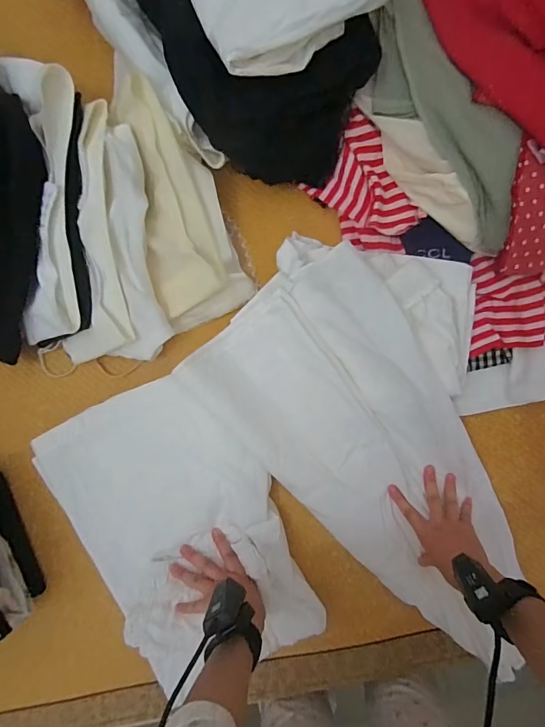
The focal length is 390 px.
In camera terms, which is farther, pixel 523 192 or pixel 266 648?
pixel 266 648

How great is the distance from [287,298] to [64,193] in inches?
12.14

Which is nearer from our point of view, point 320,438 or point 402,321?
point 402,321

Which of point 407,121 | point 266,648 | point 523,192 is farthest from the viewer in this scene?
point 266,648

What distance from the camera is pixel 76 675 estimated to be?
571mm

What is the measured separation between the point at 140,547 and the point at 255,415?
0.259 meters

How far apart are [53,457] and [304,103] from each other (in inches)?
22.59

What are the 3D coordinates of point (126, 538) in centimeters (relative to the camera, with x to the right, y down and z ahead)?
(-21.0, 25.6, 56.1)

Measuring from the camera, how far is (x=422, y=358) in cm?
47.7

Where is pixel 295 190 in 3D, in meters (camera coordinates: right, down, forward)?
(0.035, -0.240, 0.557)

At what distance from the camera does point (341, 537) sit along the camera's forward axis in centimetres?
54.0

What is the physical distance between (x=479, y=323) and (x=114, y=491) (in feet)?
1.862

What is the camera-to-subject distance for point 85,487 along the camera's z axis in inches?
22.08

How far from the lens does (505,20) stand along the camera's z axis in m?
0.434

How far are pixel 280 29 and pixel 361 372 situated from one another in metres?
0.377

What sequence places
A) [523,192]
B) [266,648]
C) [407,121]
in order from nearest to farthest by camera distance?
[523,192], [407,121], [266,648]

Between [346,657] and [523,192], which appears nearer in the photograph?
[523,192]

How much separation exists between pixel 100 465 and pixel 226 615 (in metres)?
0.285

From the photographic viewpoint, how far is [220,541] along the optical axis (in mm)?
561

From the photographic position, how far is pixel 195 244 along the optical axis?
20.78 inches

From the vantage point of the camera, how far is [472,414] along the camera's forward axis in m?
0.540

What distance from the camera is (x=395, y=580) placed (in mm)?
529

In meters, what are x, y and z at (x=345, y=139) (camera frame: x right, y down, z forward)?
(0.099, -0.295, 0.526)
